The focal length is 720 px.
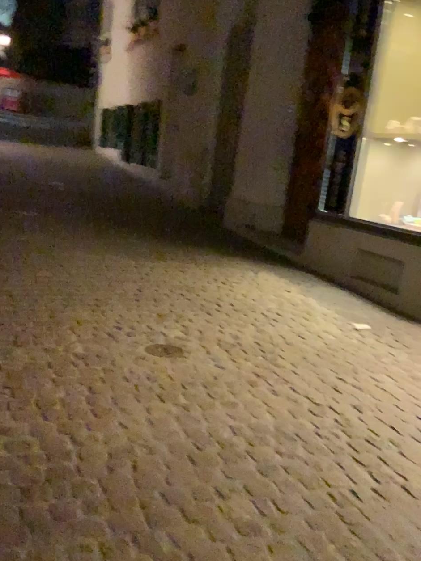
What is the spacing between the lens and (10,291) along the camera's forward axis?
4.22 m

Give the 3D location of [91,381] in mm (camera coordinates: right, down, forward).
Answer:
(-512, 437, 3048)

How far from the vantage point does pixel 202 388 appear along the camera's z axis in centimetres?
312

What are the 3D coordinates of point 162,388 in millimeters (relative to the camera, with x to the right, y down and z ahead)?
(-210, 469, 3067)

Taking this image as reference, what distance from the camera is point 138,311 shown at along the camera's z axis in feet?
13.5

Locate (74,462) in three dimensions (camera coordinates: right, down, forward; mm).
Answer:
(-459, 616, 2378)

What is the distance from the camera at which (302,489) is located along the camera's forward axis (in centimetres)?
236

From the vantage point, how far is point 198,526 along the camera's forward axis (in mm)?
2090

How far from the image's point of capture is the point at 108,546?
1.96m

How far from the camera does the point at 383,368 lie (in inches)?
143

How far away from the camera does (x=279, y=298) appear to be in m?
4.77

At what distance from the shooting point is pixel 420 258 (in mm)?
4594
